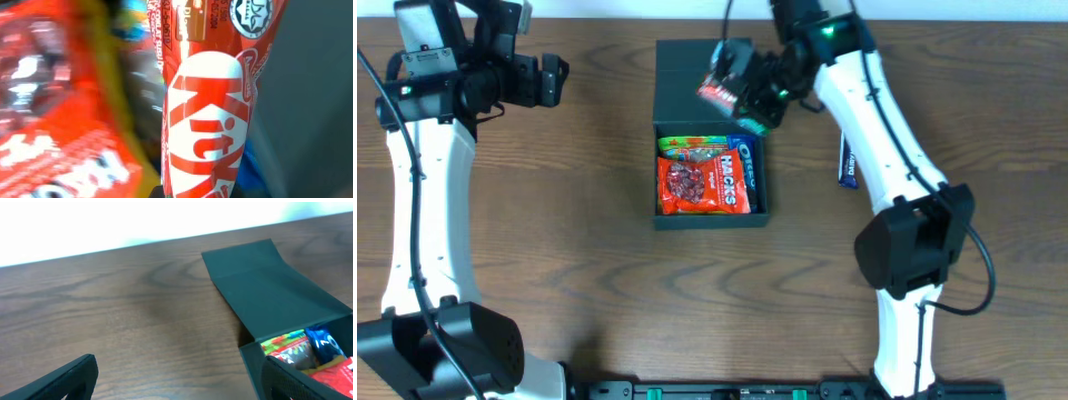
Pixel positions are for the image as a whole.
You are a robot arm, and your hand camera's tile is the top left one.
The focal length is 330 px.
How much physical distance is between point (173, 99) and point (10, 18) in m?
0.179

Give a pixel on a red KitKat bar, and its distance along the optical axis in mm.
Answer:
(209, 92), 59 mm

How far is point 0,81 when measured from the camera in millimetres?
194

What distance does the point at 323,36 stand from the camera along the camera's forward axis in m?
0.255

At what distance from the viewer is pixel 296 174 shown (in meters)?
0.254

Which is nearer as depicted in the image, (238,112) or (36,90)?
(238,112)

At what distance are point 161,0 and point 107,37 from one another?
183mm

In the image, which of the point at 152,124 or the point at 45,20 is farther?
the point at 152,124

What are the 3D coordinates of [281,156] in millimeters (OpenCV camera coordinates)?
(83, 45, 256)

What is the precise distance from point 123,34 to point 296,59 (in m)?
0.137

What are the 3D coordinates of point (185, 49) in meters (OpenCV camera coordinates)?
(0.002, -0.009, 0.059)

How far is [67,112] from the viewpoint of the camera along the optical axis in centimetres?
18.9

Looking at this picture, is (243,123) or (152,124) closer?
(243,123)

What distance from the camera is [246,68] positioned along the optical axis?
0.198ft

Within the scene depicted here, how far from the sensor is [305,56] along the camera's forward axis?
10.08 inches

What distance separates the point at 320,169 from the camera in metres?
0.252

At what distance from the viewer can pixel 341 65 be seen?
252 millimetres

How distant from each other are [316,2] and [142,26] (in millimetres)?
140
